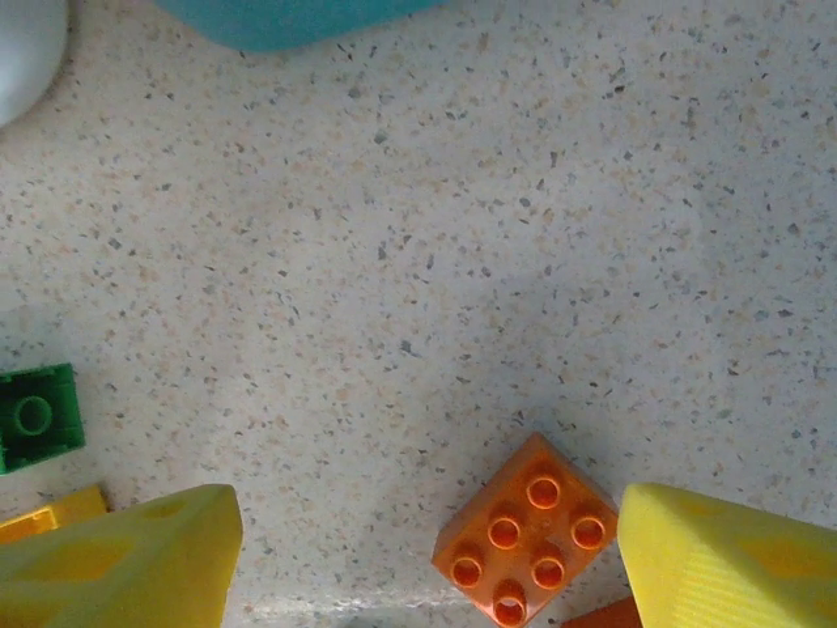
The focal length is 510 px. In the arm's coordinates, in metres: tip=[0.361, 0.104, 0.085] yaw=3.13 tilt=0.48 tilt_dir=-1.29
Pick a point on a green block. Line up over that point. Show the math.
Green block: at (39, 404)
Spot straight below the gripper: (460, 425)
Offset right in the picture ≈ -0.144 m
Offset up in the picture ≈ 0.006 m
Picture right, in the arm's axes = (cos(yaw), sin(yaw)) = (cos(3.13), sin(3.13)) = (-1.000, 0.012)
Picture up, in the arm's axes = (-sin(yaw), cos(yaw)) = (-0.012, -1.000)
Move = offset right · picture right + offset up · picture up = -0.144 · (-1.000, 0.012) + 0.006 · (-0.012, -1.000) = (0.144, -0.008) m
Goal = tip + move = (0.361, 0.104) + (0.144, -0.008) = (0.505, 0.096) m
Distance to move = √(0.144² + (-0.008)²) = 0.144 m
Lined up before moving (within 0.02 m)? 0.144 ≥ 0.02, so no
